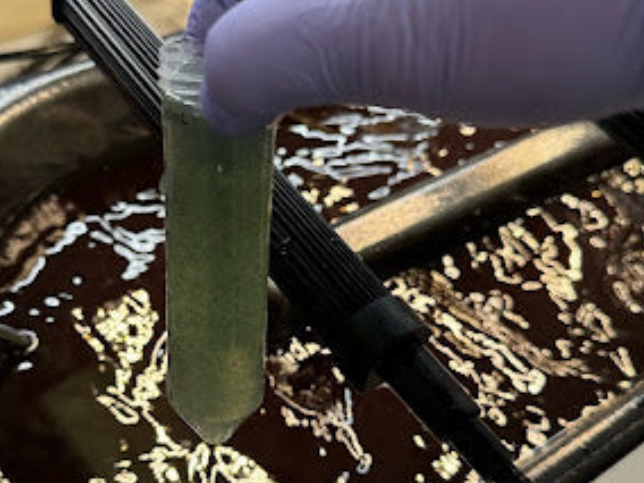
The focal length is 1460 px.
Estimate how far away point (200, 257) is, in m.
0.414
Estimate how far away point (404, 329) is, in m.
0.418
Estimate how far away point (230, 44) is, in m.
0.349
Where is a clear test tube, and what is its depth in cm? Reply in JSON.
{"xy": [214, 252], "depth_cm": 41.0}
